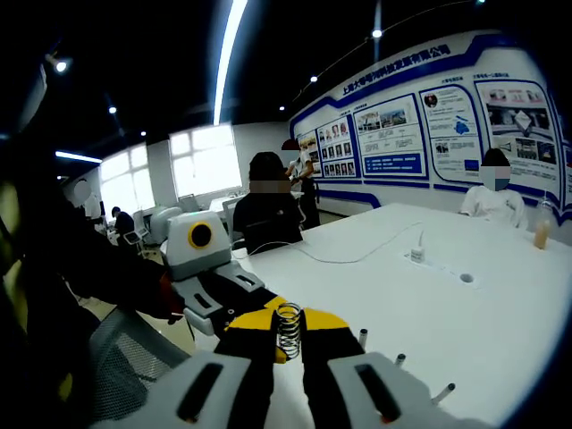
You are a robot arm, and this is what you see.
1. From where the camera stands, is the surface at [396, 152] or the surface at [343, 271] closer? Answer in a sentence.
Of the surface at [396, 152] and the surface at [343, 271], the shallower in depth is the surface at [343, 271].
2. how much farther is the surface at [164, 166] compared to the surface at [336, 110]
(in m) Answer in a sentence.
The camera's distance to the surface at [164, 166] is greater than its distance to the surface at [336, 110] by 0.87 m.
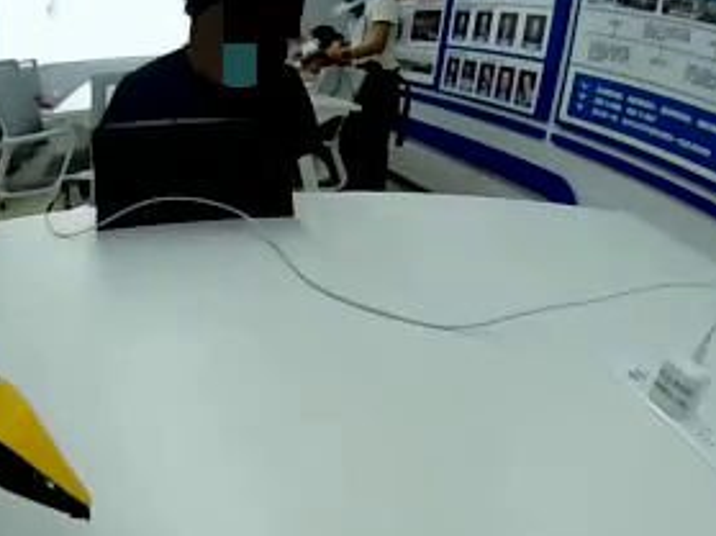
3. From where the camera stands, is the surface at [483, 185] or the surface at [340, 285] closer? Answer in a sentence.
Of the surface at [483, 185] and the surface at [340, 285], the shallower in depth is the surface at [340, 285].
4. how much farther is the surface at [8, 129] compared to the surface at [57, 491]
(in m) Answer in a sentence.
The camera's distance to the surface at [8, 129] is greater than its distance to the surface at [57, 491] by 1.61 m.
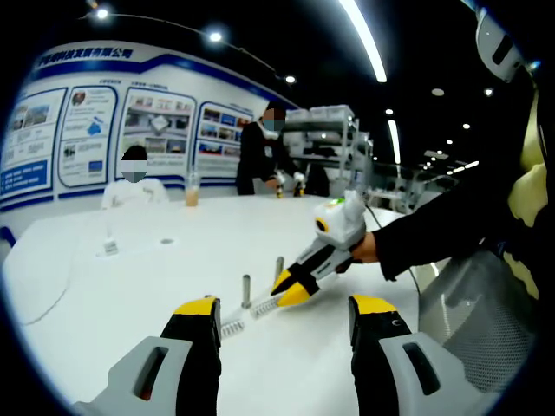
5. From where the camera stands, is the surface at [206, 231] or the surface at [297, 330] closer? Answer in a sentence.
Of the surface at [206, 231] and the surface at [297, 330], the shallower in depth is the surface at [297, 330].
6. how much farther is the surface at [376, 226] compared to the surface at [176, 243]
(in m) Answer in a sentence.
The camera's distance to the surface at [376, 226] is greater than its distance to the surface at [176, 243] by 0.41 m.
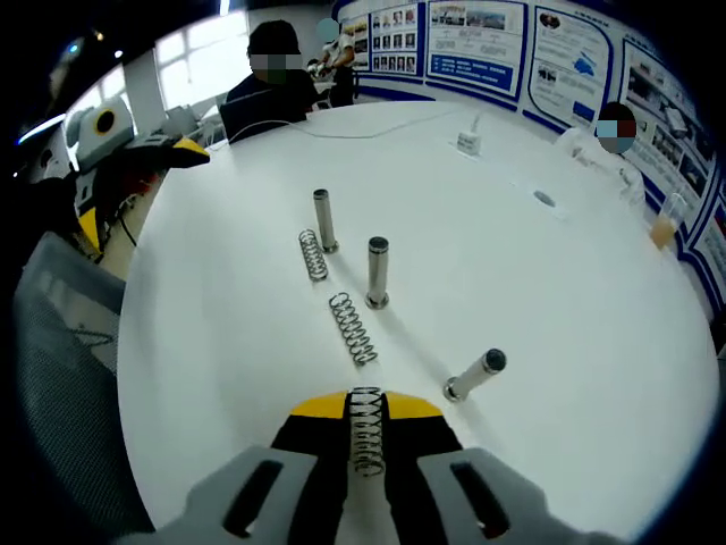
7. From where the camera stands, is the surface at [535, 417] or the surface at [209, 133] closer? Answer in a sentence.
Of the surface at [535, 417] and the surface at [209, 133], the shallower in depth is the surface at [535, 417].
